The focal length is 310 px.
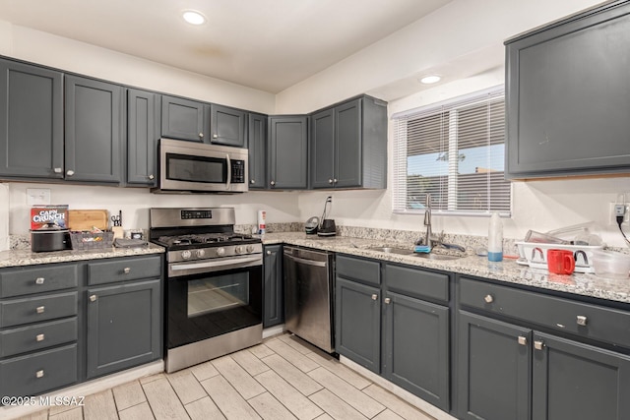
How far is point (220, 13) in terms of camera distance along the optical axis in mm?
2287

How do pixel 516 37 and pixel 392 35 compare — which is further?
pixel 392 35

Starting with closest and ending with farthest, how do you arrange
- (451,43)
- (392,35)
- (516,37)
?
1. (516,37)
2. (451,43)
3. (392,35)

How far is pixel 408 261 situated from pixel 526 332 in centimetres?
71

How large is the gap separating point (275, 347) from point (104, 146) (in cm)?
226

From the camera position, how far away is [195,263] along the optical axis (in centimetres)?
253

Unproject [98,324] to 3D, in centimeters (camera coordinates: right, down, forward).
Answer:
(-153, 81, 220)

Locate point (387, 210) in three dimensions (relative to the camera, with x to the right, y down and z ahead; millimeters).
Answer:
(694, 0, 2984)

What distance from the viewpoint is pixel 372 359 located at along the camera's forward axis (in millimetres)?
2277

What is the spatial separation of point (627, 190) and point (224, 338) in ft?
9.70

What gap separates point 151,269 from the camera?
2.40m

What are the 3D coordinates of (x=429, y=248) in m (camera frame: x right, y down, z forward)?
(0.86, 0.29, 2.35)

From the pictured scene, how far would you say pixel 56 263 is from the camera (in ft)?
6.71

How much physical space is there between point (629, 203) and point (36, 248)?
3689 millimetres

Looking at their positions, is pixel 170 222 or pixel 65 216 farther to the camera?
pixel 170 222

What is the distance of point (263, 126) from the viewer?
11.2 feet

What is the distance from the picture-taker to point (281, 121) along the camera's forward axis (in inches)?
134

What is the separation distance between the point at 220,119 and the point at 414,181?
77.9 inches

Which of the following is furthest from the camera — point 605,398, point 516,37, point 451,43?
point 451,43

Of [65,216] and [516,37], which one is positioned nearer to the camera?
[516,37]

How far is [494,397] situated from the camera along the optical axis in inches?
63.9

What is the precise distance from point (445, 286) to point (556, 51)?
1408 mm

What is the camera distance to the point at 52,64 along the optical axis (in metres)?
2.57
